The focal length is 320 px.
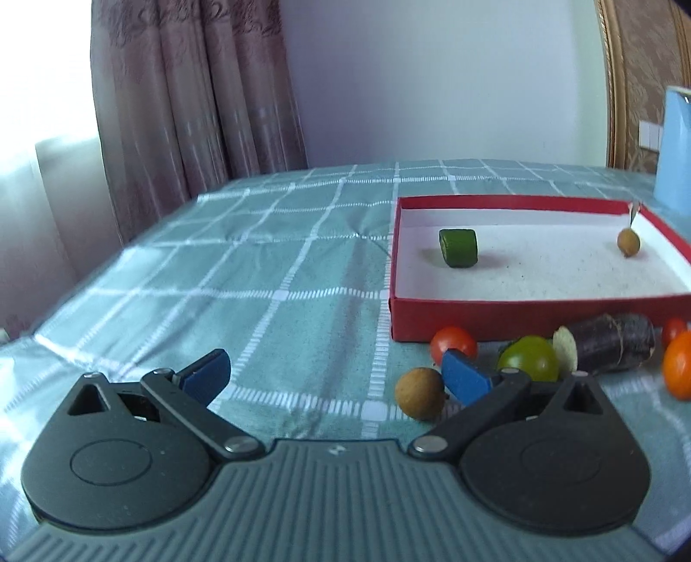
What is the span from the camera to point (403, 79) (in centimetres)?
103.0

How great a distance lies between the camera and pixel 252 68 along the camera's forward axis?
1.026 m

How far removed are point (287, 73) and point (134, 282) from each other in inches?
47.29

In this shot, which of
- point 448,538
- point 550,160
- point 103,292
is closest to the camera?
point 448,538

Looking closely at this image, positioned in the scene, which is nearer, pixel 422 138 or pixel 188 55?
pixel 188 55

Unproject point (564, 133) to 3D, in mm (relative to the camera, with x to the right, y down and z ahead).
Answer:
(809, -503, 859)

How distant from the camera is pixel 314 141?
1.310 m

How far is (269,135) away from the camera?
1.191 m

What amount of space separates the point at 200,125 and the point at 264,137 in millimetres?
400

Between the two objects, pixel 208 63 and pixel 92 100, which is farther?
pixel 208 63

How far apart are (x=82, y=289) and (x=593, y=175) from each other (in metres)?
0.918

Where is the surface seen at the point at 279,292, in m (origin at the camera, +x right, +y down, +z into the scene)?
(-0.050, 0.015, 0.274)

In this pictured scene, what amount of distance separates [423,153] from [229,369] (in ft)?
3.926

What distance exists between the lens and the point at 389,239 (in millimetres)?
333

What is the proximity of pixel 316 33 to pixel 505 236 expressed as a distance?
121.9 centimetres

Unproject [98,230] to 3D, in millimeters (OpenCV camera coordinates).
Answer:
(-616, -115, 660)

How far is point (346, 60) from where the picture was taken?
3.494 feet

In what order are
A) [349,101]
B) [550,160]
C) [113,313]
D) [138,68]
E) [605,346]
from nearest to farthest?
[605,346] → [113,313] → [138,68] → [550,160] → [349,101]

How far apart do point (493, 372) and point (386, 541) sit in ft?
0.251

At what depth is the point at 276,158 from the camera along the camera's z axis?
123.2 centimetres

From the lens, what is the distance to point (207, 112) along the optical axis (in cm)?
86.4

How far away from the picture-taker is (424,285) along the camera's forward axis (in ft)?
0.819

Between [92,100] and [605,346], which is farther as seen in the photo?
[92,100]
